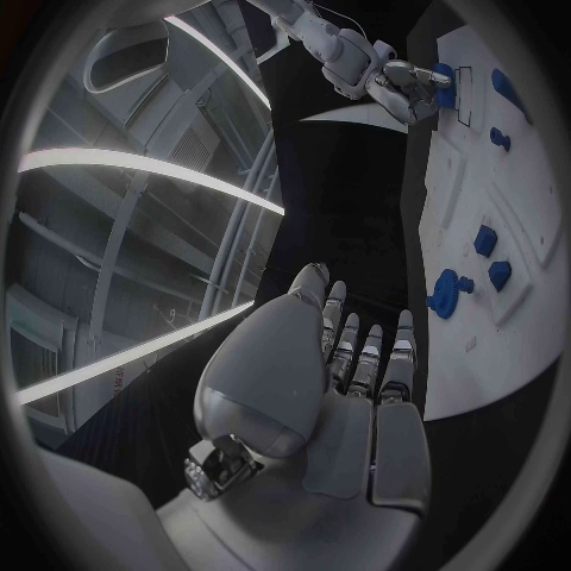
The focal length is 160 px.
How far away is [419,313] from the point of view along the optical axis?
0.254m
